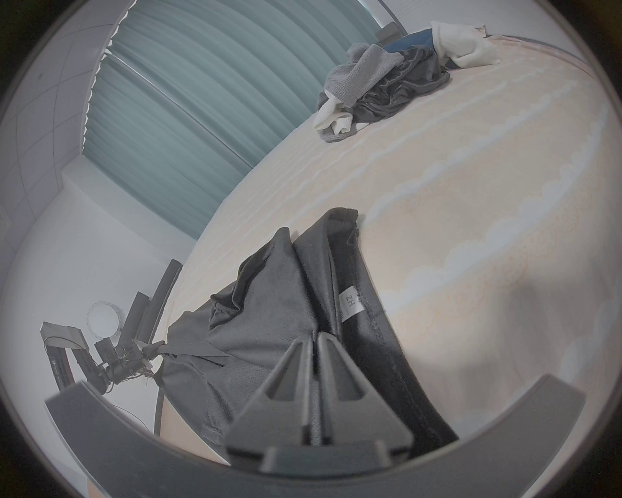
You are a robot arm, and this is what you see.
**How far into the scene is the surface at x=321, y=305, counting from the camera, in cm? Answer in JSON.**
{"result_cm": 10.9}

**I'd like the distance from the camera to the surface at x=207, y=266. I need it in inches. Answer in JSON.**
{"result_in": 17.9}

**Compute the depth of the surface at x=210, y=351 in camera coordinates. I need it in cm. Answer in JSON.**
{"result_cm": 17.3}

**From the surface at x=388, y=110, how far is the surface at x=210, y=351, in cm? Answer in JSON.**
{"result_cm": 43.6}

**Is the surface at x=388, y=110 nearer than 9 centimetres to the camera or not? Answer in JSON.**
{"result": false}

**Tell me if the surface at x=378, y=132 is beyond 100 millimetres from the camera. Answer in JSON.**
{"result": true}

